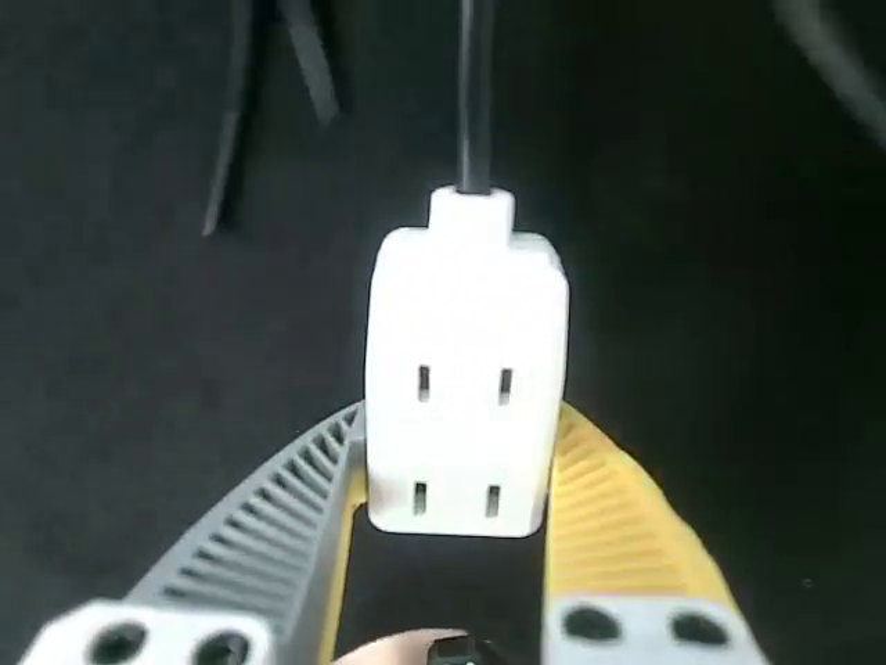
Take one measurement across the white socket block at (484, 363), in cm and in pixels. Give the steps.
Real size ≈ 3.1 cm
Opposite edges: (366, 357), (563, 368)
Apparent size = √((563 - 366)² + (368 - 357)²) = 197 px
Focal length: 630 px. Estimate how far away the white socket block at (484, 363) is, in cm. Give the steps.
Depth = focal length · real size / apparent size = 630 · 3.1 / 197 = 9.9 cm
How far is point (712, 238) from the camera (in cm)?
13.5
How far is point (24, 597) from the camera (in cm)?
19.0
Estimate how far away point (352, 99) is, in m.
0.124
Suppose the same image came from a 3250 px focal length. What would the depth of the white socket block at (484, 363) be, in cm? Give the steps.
Depth = focal length · real size / apparent size = 3250 · 3.1 / 197 = 51.1 cm
